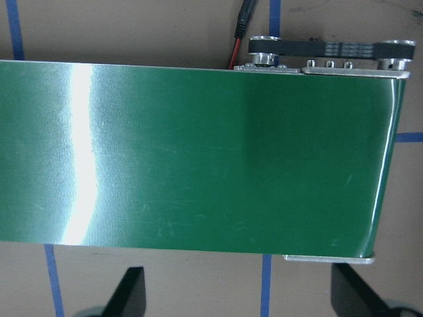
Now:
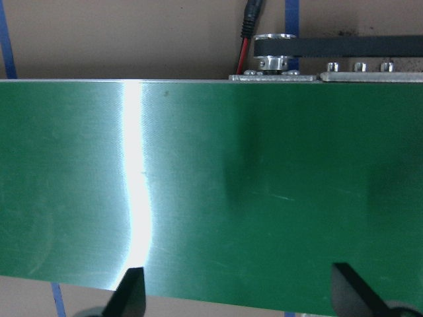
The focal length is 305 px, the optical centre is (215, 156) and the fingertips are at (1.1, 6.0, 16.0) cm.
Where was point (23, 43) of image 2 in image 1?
[33, 30]
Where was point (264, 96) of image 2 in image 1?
[262, 83]
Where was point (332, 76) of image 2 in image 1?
[311, 70]
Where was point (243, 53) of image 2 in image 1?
[236, 50]
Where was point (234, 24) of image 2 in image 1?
[228, 26]
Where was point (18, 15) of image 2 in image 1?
[30, 5]
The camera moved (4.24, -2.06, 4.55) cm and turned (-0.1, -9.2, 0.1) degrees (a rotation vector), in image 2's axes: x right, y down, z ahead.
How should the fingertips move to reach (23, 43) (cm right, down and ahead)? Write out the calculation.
Match in image 1: (33, 30)
Lens distortion: small
Without the rotation = (33, 30) rotated by (0.1, 9.2, -0.1) degrees = (94, 39)
Shift in x = 94 − 23 = 71 px
Pixels from centre = 94 − 215 = -121 px
Depth = (focal length × move right − pixels from centre × move ahead) ÷ shift = (305 × 4.24 − (-121) × 4.55) ÷ 71 = (1293.2 − (-550.55)) ÷ 71 = 1843.75 ÷ 71 = 26.0 cm
Right of the camera = (x − centre x) × depth ÷ focal length = (23 − 215) × 26.0 ÷ 305 = -16.4 cm
Down from the camera = (y − centre y) × depth ÷ focal length = (43 − 156) × 26.0 ÷ 305 = -9.6 cm
Offset = (right, down, depth) − fingertips = (-16.4, -9.6, 26.0) − (1.1, 6.0, 16.0) = (-17.5, -15.6, 10.0) cm
Would closing now pinch that exact spot? no
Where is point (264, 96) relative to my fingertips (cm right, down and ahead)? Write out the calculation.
Match in image 1: (262, 83)
Lens distortion: small
Without the rotation = (262, 83) rotated by (0.1, 9.2, -0.1) degrees = (314, 79)
Shift in x = 314 − 264 = 50 px
Pixels from centre = 314 − 215 = 99 px
Depth = (focal length × move right − pixels from centre × move ahead) ÷ shift = (305 × 4.24 − 99 × 4.55) ÷ 50 = (1293.2 − 450.45) ÷ 50 = 842.75 ÷ 50 = 16.9 cm
Right of the camera = (x − centre x) × depth ÷ focal length = (264 − 215) × 16.9 ÷ 305 = 2.7 cm
Down from the camera = (y − centre y) × depth ÷ focal length = (96 − 156) × 16.9 ÷ 305 = -3.3 cm
Offset = (right, down, depth) − fingertips = (2.7, -3.3, 16.9) − (1.1, 6.0, 16.0) = (1.6, -9.3, 0.9) cm
Would closing now pinch that exact spot? no
